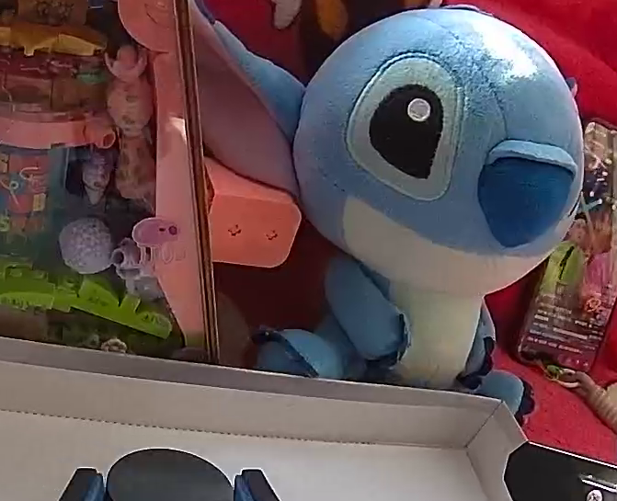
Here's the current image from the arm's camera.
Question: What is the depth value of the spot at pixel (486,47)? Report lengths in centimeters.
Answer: 26

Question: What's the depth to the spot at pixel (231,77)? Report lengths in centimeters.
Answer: 29

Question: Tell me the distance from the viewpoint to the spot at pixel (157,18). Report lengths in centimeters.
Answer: 19

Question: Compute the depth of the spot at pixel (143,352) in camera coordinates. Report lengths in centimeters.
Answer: 26

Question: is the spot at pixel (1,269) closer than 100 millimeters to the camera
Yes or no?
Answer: no

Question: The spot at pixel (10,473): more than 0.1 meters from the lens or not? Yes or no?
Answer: yes

